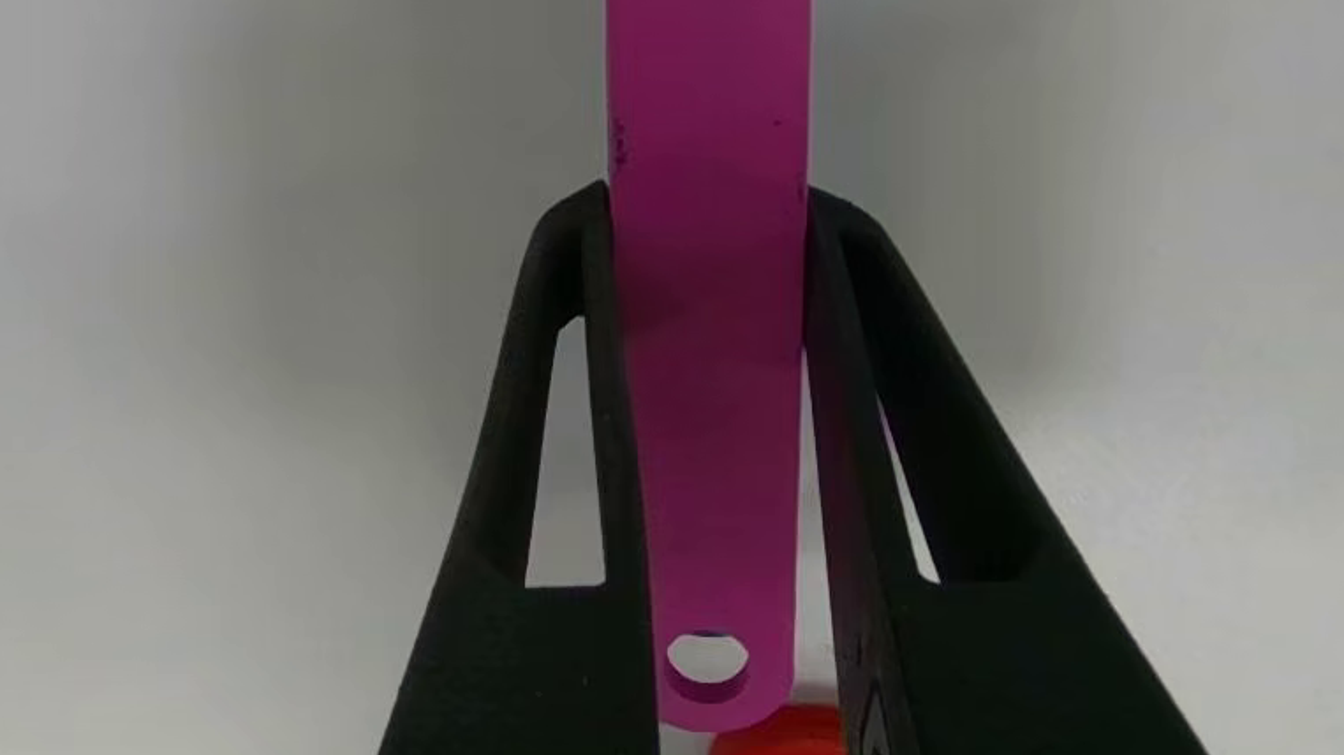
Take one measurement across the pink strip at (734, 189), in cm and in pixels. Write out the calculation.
Physical size: about 1.9 cm
Endpoints: (612, 189), (805, 189)
Apparent size = 805 - 612 = 193 px
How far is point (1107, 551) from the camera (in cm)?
15.2
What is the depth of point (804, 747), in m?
0.151
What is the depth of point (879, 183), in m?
0.140
